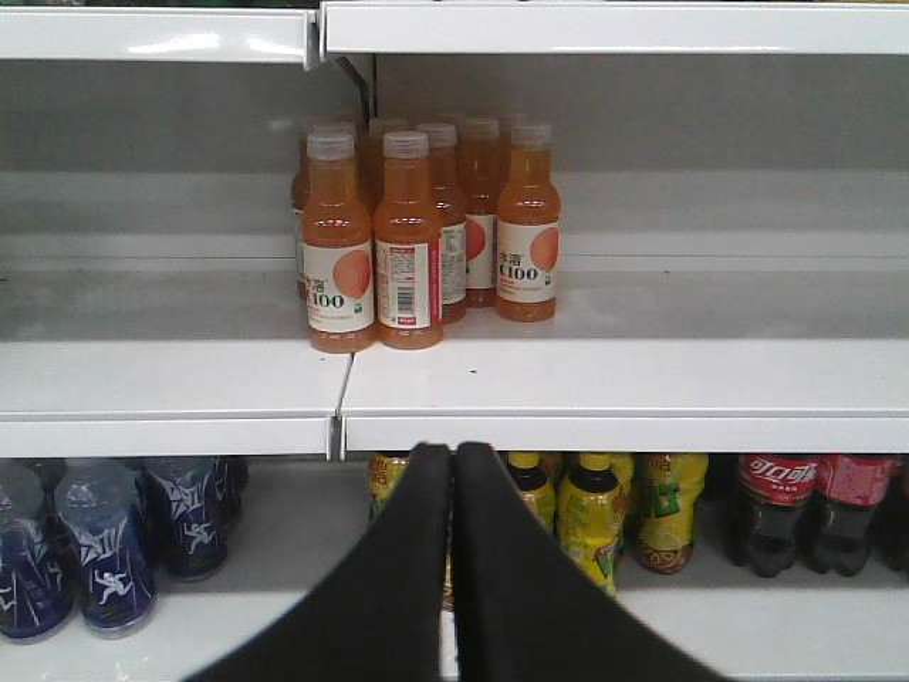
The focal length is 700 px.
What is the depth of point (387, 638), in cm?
6.4
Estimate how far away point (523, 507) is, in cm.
9.5
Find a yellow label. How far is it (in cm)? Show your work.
Position in the image: (671, 476)
Endpoints: (639, 510), (693, 513)
Size in pixels = √((693 − 639)² + (513 − 510)²) = 54 px
Physical size ≈ 5.8 cm
Depth = focal length × physical size / size in pixels = 700 × 5.8 / 54 = 75.2 cm
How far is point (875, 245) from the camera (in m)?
0.876
